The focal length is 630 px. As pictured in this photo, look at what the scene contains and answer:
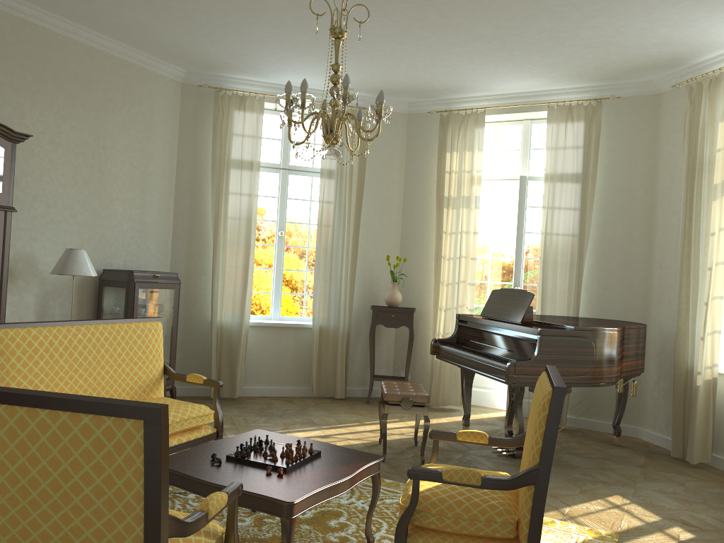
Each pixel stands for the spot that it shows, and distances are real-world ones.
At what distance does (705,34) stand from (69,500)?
18.2ft

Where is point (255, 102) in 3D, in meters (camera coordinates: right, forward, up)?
(-1.20, 7.05, 1.90)

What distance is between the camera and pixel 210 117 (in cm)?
707

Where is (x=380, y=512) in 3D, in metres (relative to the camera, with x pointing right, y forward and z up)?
(0.12, 3.91, -1.50)

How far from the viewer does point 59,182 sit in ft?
18.9

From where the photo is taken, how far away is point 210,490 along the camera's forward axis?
287 cm

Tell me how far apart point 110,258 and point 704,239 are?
5546 millimetres

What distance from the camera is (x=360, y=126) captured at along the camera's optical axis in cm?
367

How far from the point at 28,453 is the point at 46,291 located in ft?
14.2

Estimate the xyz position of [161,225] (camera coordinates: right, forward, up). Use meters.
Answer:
(-2.19, 6.84, 0.50)

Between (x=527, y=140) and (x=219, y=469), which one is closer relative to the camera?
(x=219, y=469)

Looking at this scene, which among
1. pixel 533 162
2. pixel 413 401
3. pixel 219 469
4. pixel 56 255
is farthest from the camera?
pixel 533 162

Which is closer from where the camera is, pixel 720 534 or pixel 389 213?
pixel 720 534

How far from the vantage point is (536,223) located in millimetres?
7017

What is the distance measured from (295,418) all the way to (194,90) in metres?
3.78

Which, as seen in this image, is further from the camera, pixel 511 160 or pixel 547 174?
pixel 511 160

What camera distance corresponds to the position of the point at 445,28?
5310 millimetres

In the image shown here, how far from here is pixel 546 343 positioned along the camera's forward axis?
4.65 m

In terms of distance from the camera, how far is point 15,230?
541 cm

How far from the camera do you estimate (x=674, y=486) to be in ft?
15.8

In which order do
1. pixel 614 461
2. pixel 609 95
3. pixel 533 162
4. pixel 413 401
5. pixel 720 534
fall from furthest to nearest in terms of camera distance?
pixel 533 162, pixel 609 95, pixel 614 461, pixel 413 401, pixel 720 534

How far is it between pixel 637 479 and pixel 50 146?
5.74 metres

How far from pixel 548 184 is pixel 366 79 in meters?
2.27
